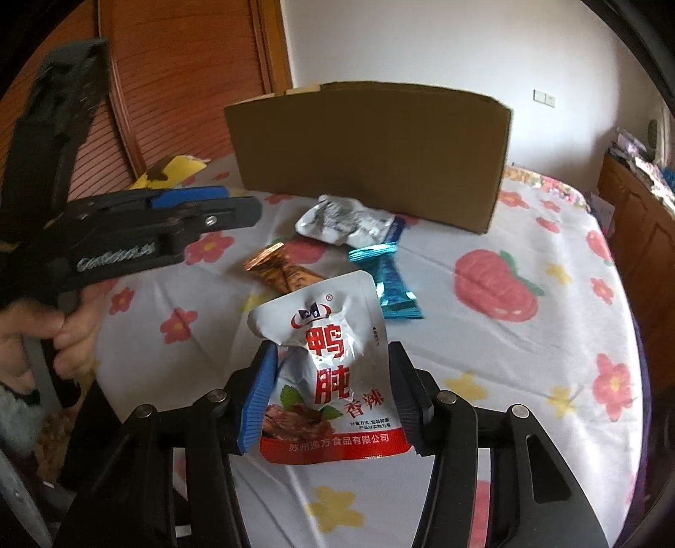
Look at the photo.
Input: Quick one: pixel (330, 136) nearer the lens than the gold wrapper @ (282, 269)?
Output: no
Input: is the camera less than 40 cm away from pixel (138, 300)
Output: yes
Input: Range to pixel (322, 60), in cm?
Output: roughly 147.9 cm
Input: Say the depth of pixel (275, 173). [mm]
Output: roughly 283 mm
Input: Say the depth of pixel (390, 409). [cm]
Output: roughly 10.2 cm
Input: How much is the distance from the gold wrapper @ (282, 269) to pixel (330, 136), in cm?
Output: roughly 13.7 cm
